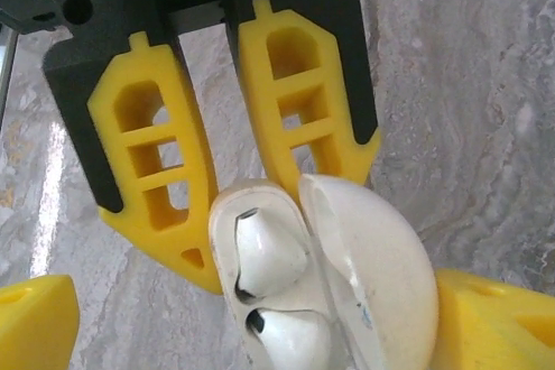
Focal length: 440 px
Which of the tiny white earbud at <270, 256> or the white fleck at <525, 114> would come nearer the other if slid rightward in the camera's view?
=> the tiny white earbud
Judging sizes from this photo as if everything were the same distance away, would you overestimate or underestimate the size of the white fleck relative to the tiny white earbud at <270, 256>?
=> underestimate
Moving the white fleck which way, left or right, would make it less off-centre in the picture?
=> left
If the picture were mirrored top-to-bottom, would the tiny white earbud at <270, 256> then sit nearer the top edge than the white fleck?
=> yes
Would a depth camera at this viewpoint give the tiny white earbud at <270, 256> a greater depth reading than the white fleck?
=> no
